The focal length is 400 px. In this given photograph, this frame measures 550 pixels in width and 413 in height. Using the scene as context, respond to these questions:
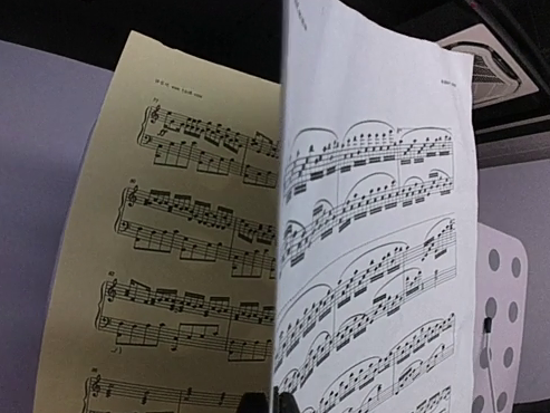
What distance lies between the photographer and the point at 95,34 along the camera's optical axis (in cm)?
259.2

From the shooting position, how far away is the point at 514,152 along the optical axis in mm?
2596

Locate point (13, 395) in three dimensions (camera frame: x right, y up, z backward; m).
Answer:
(-0.375, -0.273, -0.436)

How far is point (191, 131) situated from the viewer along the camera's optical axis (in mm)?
186

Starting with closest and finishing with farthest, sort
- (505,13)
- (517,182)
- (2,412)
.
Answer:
(2,412) → (517,182) → (505,13)

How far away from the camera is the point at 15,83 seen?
0.507 meters

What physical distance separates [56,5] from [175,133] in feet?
9.273

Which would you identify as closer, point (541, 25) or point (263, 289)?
point (263, 289)

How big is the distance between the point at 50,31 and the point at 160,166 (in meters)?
3.024

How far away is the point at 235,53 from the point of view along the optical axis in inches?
128.78

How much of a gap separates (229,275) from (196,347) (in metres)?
0.038

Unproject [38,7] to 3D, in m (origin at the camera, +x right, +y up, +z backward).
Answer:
(-1.638, 1.404, -2.166)

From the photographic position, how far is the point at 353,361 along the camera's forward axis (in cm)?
13.4

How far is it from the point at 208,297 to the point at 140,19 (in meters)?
3.256

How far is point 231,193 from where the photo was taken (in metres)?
0.193

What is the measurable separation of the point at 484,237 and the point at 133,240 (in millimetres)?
281

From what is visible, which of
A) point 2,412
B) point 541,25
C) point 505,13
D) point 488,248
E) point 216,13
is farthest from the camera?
point 216,13

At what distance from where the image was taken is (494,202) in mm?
776

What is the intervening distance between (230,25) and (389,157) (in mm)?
3113

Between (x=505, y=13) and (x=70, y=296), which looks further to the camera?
(x=505, y=13)

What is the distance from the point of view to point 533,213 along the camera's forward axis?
69.2 cm

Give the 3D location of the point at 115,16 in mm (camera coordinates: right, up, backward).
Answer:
(-1218, 1475, -2631)
